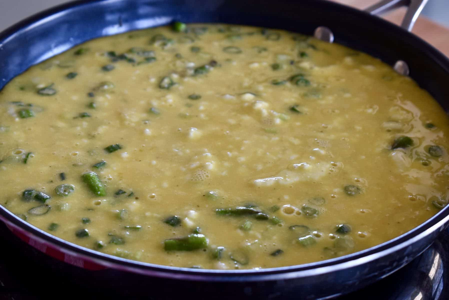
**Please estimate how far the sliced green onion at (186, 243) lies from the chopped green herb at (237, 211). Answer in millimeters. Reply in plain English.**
Around 46 millimetres, point to point.

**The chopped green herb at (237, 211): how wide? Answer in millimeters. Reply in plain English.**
roughly 6 millimetres

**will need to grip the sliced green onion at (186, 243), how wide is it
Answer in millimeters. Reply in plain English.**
Looks like 9 millimetres.

